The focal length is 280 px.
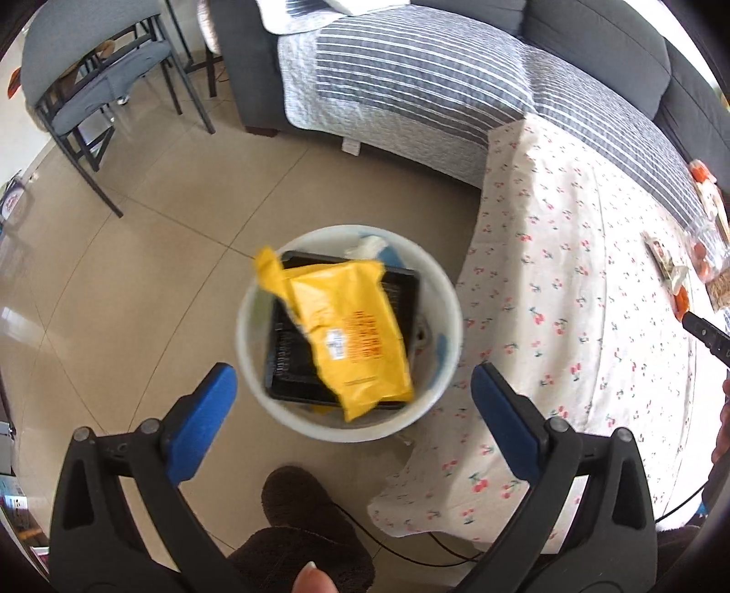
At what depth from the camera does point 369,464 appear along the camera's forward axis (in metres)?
0.434

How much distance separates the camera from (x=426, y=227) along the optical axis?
2.068 feet

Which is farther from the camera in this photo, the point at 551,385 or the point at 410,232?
the point at 410,232

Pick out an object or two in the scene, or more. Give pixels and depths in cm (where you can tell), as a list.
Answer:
- black plastic tray (287, 360): 20.7 cm
- yellow mailer bag (351, 337): 20.0 cm
- brown slipper (296, 506): 33.1 cm
- grey chair (91, 86)
- white round bin (255, 319): 23.1 cm

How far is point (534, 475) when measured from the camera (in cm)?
5.1

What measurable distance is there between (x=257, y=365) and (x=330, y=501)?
0.351 meters

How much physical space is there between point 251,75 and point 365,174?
426 millimetres

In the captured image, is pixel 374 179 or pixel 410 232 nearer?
pixel 410 232

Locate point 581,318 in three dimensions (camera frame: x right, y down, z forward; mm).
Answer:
(221, 30, 204)

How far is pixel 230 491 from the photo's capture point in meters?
0.399

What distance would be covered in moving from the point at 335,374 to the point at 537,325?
0.179 metres

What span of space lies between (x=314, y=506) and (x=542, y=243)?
1.573 feet

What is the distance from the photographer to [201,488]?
39.4 cm

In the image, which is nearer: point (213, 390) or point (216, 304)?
point (213, 390)

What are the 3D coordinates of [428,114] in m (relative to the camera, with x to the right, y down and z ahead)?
(0.149, -0.343, 0.468)

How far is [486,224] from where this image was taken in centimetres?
39.2

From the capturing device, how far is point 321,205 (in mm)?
656

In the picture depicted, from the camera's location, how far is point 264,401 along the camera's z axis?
196 mm
